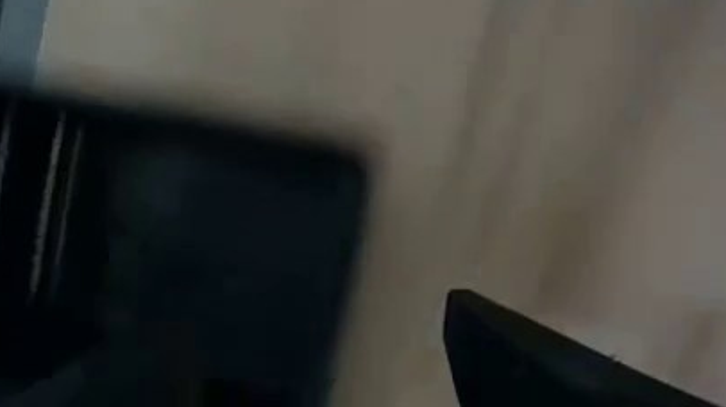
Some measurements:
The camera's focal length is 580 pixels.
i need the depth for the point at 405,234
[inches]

roughly 11.6 inches

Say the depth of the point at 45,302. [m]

roughly 0.290 metres

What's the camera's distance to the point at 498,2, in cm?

roughly 28.3 centimetres

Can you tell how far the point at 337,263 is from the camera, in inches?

roughly 10.2 inches

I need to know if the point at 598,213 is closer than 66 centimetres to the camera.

yes

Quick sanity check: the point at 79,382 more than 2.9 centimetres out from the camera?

yes

